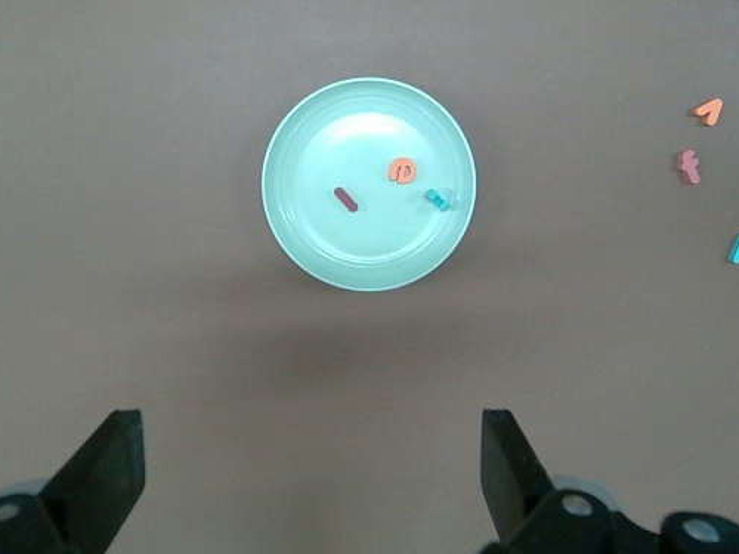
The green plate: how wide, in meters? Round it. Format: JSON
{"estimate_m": 0.20}

